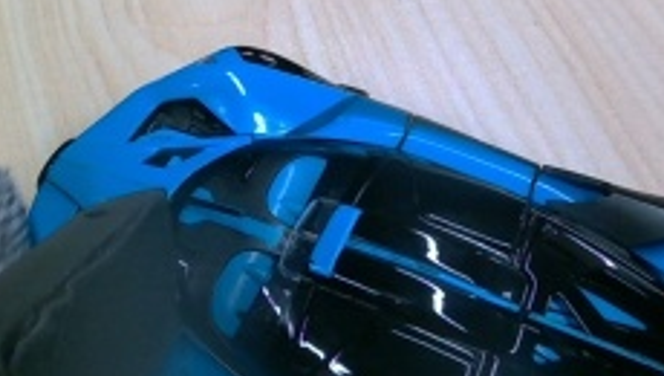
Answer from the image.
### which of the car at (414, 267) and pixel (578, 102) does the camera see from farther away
Pixel (578, 102)

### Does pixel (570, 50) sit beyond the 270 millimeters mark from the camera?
No

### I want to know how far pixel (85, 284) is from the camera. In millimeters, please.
68 millimeters

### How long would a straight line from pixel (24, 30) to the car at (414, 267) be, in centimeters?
12.7 centimeters

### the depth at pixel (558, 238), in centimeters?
8.9 centimeters

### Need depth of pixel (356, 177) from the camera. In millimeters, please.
98 millimeters

